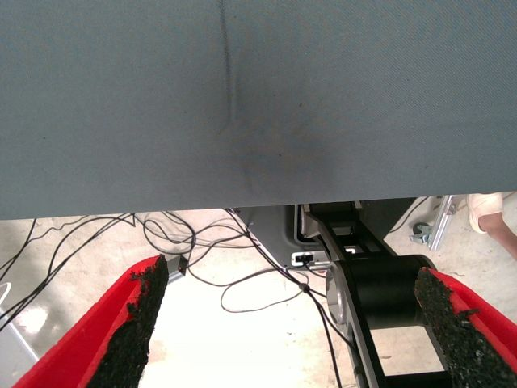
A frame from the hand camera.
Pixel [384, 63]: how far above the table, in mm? 0
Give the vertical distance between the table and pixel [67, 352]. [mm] 168
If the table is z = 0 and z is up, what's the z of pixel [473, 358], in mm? 169
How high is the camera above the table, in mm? 207
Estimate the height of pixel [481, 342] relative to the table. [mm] 169
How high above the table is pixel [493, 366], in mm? 173
